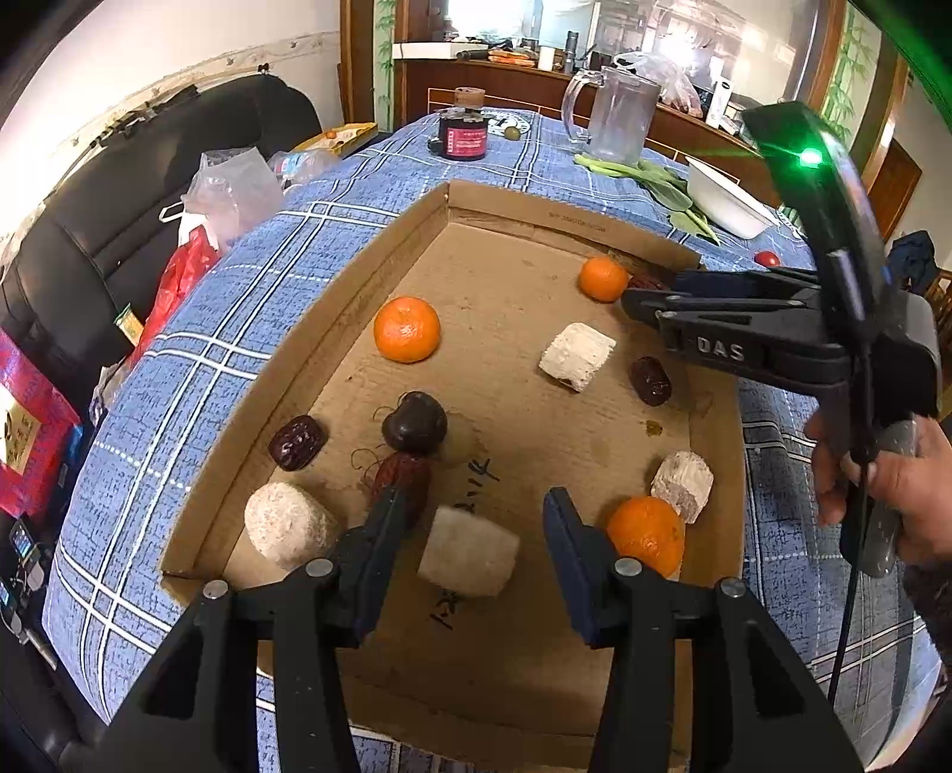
Suppose each object is pasted where the other one was. Is the biggest orange near (408, 323) now to the left or right of the big orange near (603, 280)?
=> right
Looking from the camera, where would a wedge on the biggest orange near (408, 323) stop it from drifting sideways into the big orange near (603, 280), right or left?
=> right
Sliding the camera sideways to centre the white bowl near (719, 197), which way should it move, right or left?
=> right
